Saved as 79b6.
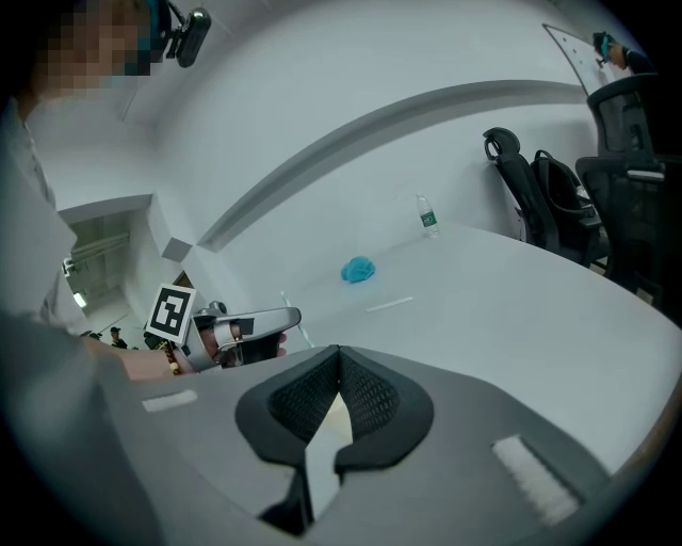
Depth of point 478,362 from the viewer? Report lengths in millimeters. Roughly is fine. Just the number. 172
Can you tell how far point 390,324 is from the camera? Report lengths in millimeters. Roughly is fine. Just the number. 354
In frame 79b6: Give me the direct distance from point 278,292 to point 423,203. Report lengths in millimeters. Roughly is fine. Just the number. 1220
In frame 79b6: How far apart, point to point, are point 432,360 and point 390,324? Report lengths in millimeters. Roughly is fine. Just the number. 139
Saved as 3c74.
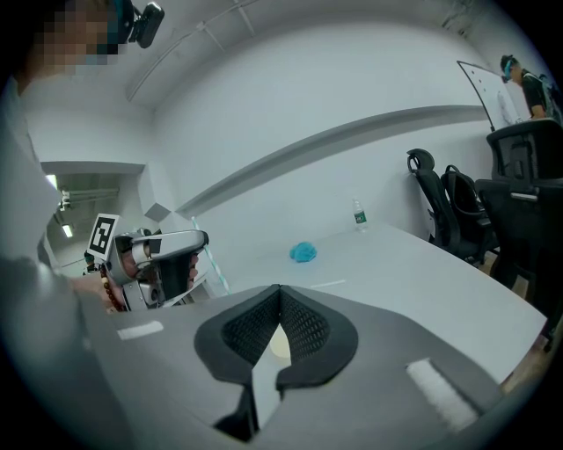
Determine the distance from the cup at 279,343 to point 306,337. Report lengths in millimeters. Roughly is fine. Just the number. 323
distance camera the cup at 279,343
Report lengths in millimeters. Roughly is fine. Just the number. 279
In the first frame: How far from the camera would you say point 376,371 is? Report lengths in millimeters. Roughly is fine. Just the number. 72
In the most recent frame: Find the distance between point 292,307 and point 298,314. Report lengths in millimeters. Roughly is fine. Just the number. 8
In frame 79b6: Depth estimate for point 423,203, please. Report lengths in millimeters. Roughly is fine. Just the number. 669
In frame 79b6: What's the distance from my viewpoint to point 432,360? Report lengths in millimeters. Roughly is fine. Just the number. 220
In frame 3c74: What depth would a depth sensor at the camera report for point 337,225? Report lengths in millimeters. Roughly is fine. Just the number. 1060
